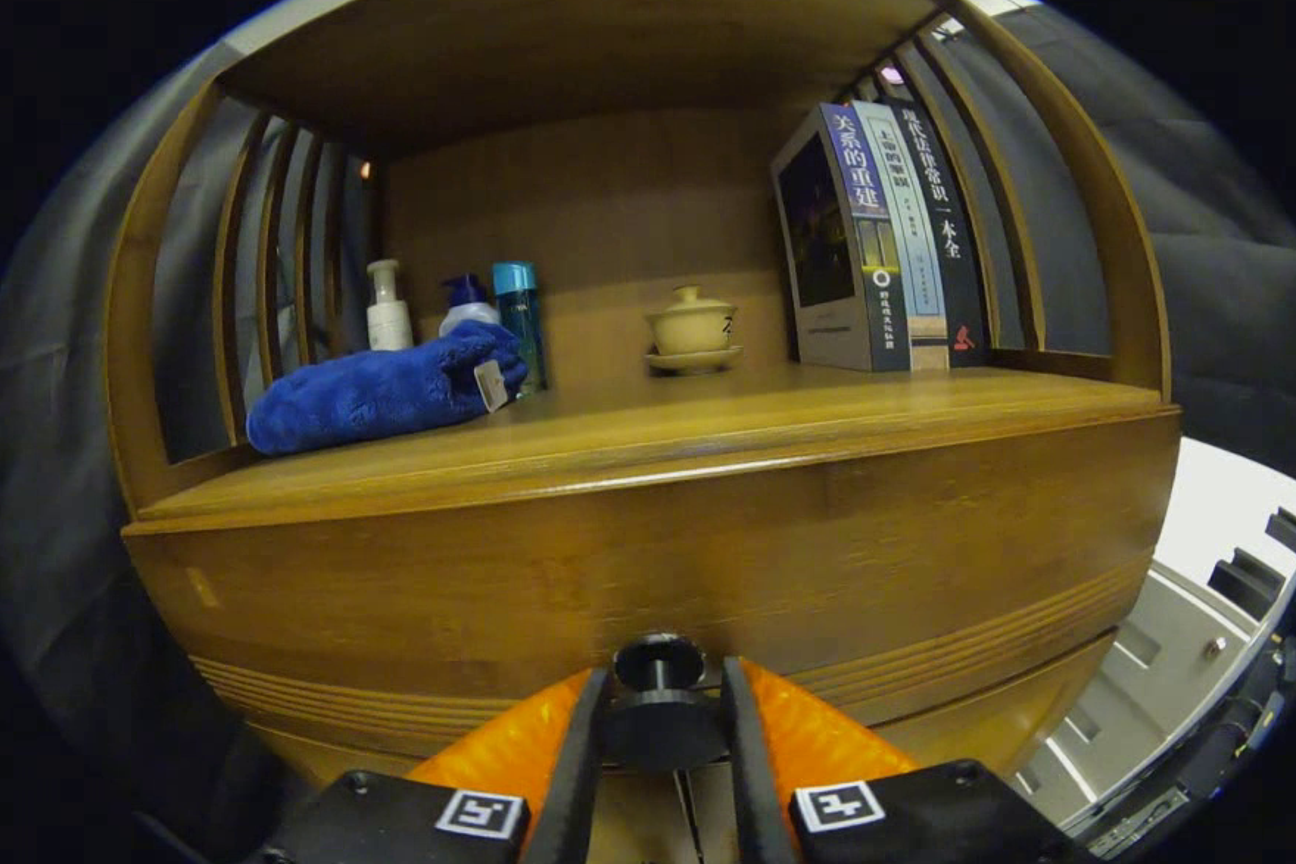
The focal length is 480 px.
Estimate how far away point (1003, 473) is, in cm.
14.2
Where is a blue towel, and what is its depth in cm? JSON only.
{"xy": [377, 392], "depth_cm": 23.9}
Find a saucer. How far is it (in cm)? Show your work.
Location: (712, 359)
Endpoints: (650, 364), (737, 358)
Apparent size = sqrt((737 - 650)**2 + (364 - 358)**2) = 87 px
Actual size ~ 7.3 cm
Depth = focal length * actual size / apparent size = 480 * 7.3 / 87 = 40.3 cm
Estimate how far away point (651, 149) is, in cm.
41.5
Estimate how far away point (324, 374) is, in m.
0.256
